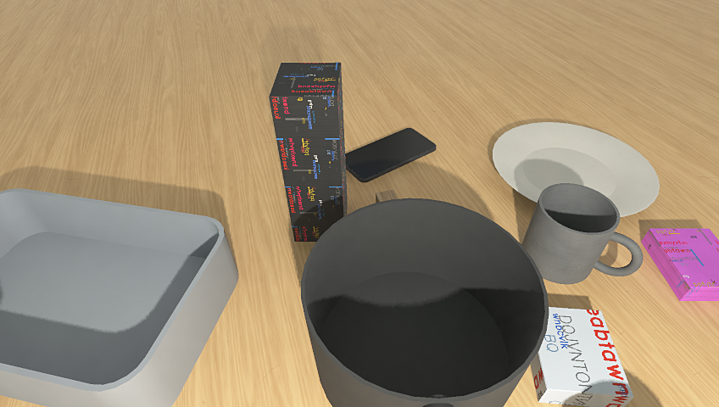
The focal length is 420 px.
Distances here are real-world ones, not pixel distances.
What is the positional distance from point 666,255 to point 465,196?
0.24 m

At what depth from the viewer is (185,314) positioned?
1.265 feet

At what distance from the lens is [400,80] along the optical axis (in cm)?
85.2

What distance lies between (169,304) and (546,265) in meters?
0.42

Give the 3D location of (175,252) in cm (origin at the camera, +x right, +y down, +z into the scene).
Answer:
(-22.8, 6.0, 51.8)

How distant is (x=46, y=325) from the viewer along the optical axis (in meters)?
0.45

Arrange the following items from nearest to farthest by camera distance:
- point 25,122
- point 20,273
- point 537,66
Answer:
point 20,273, point 25,122, point 537,66

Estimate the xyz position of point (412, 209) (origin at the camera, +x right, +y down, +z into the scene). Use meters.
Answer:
(0.054, 0.006, 0.427)

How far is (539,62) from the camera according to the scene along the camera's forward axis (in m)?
0.91

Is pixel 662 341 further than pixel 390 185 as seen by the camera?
No

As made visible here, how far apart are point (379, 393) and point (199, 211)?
0.39 m

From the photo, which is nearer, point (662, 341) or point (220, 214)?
point (662, 341)

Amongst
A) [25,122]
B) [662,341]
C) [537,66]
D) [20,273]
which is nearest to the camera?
[662,341]

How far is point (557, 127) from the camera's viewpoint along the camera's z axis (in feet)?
2.25

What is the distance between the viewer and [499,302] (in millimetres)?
424

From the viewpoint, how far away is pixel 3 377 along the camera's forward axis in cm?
35.1

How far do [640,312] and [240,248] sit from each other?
463 mm

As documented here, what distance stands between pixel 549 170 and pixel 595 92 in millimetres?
297

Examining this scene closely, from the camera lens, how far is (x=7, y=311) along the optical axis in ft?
1.51

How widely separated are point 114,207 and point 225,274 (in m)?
0.16

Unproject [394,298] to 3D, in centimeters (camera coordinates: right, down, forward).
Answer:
(3.9, 10.6, 46.4)

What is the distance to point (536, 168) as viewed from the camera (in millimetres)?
631

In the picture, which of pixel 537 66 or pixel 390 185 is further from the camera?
pixel 537 66
